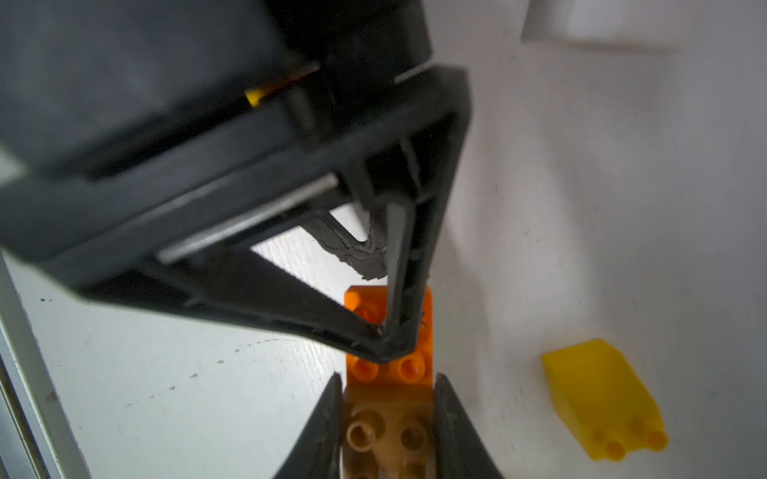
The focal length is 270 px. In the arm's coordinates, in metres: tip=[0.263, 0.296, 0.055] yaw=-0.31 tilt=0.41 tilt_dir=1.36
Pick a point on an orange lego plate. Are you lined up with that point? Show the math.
Orange lego plate: pixel (408, 369)
Where the gripper would land: (386, 391)
Error right in the picture ~ 0.008 m
Error up in the picture ~ 0.008 m
Picture right, in the arm's axes = (cos(yaw), sin(yaw)) = (cos(-0.31), sin(-0.31)) = (0.952, -0.305)
Picture up, in the arm's axes = (-sin(yaw), cos(yaw)) = (0.305, 0.952)
Move = error right * picture right + error up * picture up = 0.008 * (0.952, -0.305) + 0.008 * (0.305, 0.952) = (0.010, 0.005) m
Goal = tip + move = (0.263, 0.296) + (0.010, 0.005) = (0.273, 0.301) m
Length of the move = sqrt(0.010**2 + 0.005**2) = 0.011 m
Lined up (within 0.02 m)? 0.011 < 0.02, so yes
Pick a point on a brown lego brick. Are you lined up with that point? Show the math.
Brown lego brick: pixel (386, 431)
Where the gripper would land: (386, 391)
Error right in the picture ~ 0.000 m
Error up in the picture ~ -0.006 m
Picture right, in the arm's axes = (cos(yaw), sin(yaw)) = (cos(-0.31), sin(-0.31)) = (0.952, -0.305)
Picture up, in the arm's axes = (-sin(yaw), cos(yaw)) = (0.305, 0.952)
Move = error right * picture right + error up * picture up = 0.000 * (0.952, -0.305) + (-0.006) * (0.305, 0.952) = (-0.002, -0.006) m
Goal = tip + move = (0.263, 0.296) + (-0.002, -0.006) = (0.261, 0.290) m
Length of the move = sqrt((-0.002)**2 + (-0.006)**2) = 0.006 m
Lined up (within 0.02 m)? 0.006 < 0.02, so yes
